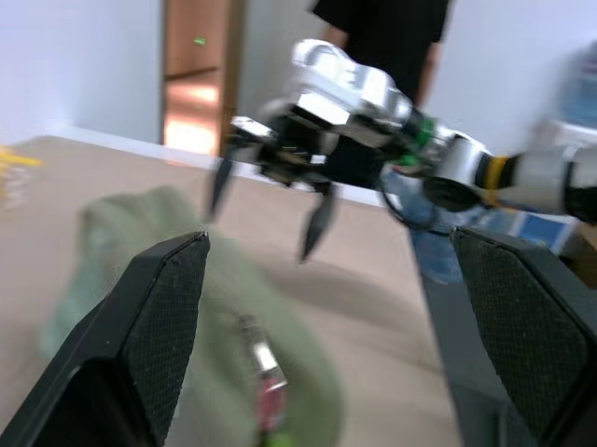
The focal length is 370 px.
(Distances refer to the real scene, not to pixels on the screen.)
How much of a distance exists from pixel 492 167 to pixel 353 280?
0.222 m

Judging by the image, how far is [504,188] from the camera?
0.377 metres

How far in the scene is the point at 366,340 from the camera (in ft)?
1.333

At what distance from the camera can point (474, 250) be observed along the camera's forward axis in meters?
0.091

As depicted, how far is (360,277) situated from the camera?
0.509m

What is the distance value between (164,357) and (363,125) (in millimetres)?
325

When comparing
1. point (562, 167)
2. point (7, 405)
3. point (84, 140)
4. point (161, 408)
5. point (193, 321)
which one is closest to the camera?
point (161, 408)

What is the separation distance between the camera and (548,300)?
0.212 feet

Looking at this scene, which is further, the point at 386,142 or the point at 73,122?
the point at 73,122

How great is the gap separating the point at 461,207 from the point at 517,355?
37.5 centimetres

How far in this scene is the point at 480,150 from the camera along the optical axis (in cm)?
40.2

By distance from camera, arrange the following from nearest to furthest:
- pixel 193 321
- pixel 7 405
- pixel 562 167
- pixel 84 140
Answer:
pixel 193 321
pixel 7 405
pixel 562 167
pixel 84 140

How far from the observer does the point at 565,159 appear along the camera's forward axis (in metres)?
0.334

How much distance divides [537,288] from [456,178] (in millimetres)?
351

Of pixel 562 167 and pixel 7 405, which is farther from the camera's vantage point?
pixel 562 167

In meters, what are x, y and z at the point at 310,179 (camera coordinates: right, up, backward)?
(0.008, 0.043, -0.347)

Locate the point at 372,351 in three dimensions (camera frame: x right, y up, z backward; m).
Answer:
(0.076, -0.136, -0.393)

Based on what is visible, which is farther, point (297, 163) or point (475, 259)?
point (297, 163)

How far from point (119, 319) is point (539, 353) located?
0.075 metres

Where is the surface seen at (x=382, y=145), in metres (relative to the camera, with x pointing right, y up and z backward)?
(0.087, 0.085, -0.393)

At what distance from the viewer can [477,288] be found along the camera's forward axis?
9.0 cm

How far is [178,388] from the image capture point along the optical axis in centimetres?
7.9

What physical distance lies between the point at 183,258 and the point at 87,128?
964 millimetres
